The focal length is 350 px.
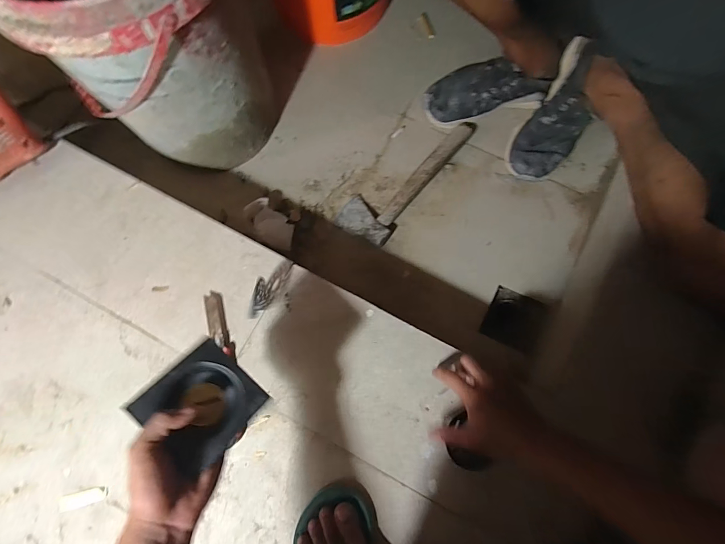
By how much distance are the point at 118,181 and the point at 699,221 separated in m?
0.843

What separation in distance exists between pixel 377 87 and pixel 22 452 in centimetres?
88.3

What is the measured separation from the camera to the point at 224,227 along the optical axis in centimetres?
55.6

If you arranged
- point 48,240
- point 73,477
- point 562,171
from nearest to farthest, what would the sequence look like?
point 73,477
point 48,240
point 562,171

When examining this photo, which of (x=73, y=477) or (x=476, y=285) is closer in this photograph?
(x=73, y=477)

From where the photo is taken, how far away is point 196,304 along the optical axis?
1.712 feet

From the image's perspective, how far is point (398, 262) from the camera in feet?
2.151

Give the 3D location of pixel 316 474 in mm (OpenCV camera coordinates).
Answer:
(-63, 276, 473)

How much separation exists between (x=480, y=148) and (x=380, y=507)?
66.6 cm

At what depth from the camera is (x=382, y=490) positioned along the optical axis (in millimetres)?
468

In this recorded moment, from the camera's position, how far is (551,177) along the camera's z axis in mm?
685

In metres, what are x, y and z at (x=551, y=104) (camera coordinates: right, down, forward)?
(0.347, -0.307, 0.637)

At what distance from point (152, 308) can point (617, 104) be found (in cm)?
79.0

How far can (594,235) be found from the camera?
63.7 centimetres

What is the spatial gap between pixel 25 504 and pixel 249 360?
0.346 metres

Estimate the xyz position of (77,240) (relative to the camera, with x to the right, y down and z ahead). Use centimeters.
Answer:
(-45.5, -5.0, 55.3)

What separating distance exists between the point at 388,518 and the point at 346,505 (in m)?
0.062

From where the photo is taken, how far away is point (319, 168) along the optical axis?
715mm

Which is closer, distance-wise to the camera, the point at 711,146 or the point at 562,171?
the point at 711,146

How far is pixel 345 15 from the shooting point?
72.0cm

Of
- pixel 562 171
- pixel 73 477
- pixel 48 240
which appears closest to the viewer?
pixel 73 477

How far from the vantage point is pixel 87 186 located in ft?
1.898
